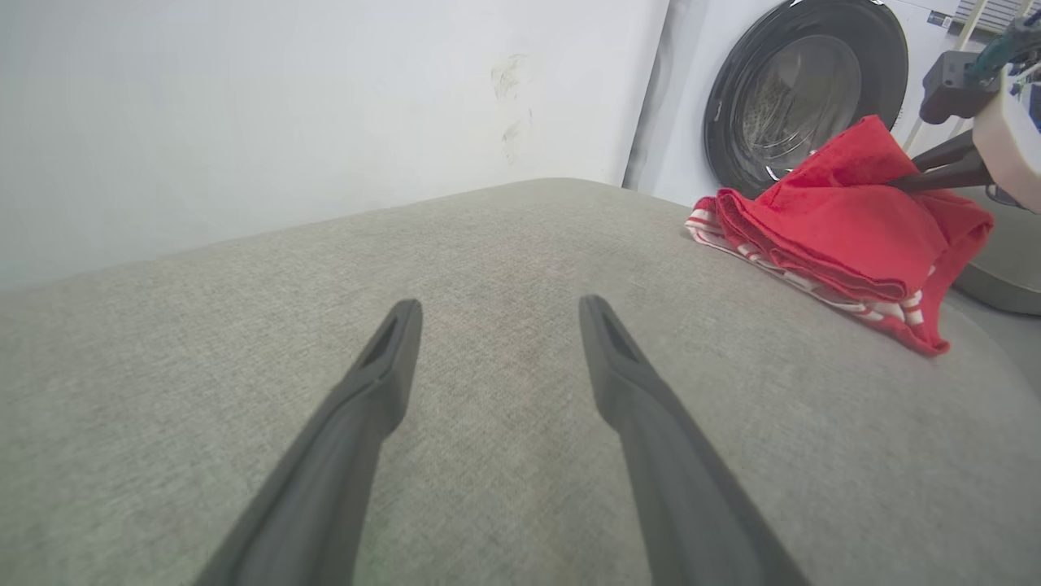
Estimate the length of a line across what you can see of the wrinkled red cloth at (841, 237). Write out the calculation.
Physical size ≈ 14.1 cm
Endpoints: (812, 295), (892, 137)
Size in pixels = √((892 - 812)² + (295 - 137)²) = 177 px
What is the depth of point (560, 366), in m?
0.177
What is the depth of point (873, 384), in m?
0.210
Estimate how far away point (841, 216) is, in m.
0.309
